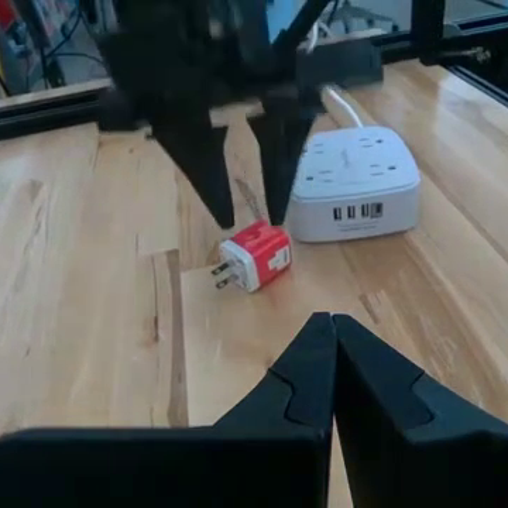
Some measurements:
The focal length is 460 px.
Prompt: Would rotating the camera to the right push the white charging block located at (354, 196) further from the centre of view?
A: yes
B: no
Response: B: no

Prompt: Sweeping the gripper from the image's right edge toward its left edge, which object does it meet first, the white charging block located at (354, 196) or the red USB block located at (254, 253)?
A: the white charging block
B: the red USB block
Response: A: the white charging block

